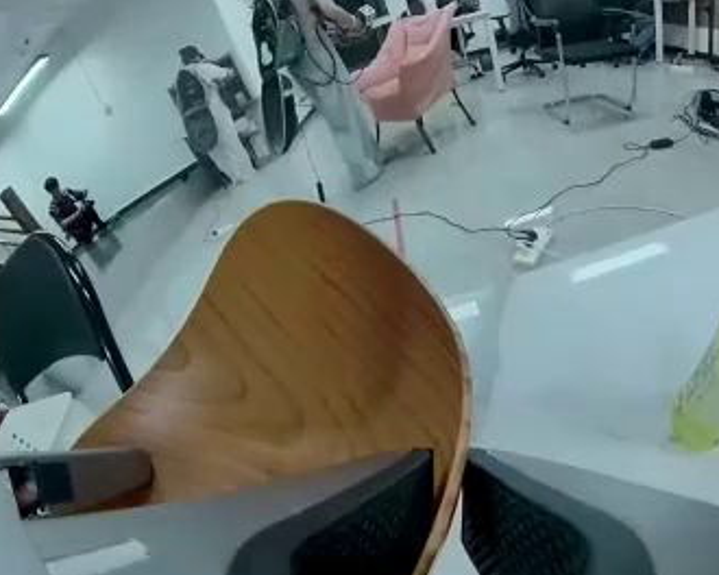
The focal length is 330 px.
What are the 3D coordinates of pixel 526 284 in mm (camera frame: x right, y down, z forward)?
(224, -4, 407)

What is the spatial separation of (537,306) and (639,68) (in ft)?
11.418

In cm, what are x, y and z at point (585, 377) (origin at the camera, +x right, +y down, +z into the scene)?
(23.2, 9.8, 28.4)

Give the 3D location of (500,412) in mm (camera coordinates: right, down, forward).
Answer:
(141, 133, 308)

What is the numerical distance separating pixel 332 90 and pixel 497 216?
1.154m

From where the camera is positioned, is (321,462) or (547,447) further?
(547,447)

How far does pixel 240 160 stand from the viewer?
3372 millimetres

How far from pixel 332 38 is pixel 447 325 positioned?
1.938m

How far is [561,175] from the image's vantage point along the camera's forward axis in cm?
127.3

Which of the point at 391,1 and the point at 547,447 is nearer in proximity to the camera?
the point at 547,447

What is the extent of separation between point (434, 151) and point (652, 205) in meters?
1.375

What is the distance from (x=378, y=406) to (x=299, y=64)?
1903mm

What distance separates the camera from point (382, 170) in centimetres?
208.8

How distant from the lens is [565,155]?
1.375 metres

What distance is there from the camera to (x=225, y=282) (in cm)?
22.0

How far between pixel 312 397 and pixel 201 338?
10.4 centimetres

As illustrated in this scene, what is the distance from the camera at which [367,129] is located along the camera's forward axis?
189.9 centimetres

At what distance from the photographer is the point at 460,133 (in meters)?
2.089

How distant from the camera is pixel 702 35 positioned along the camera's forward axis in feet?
5.354

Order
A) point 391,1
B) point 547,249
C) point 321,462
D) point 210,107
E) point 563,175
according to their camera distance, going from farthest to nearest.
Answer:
1. point 391,1
2. point 210,107
3. point 563,175
4. point 547,249
5. point 321,462

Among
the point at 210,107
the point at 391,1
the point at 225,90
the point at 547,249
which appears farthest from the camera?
the point at 391,1

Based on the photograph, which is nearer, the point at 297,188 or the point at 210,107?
the point at 297,188

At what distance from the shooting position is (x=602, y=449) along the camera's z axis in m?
0.230
